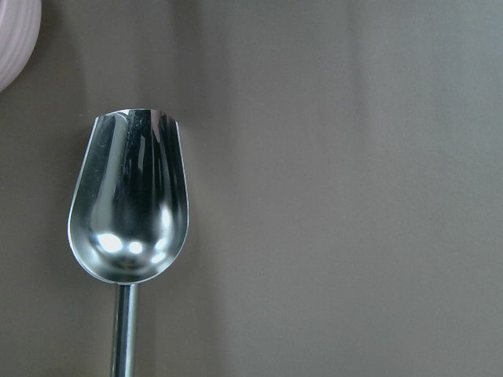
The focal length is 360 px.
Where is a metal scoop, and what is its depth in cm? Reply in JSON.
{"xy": [128, 221], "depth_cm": 30.1}
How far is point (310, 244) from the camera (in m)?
0.331
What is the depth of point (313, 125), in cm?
32.3
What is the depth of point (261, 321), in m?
0.338
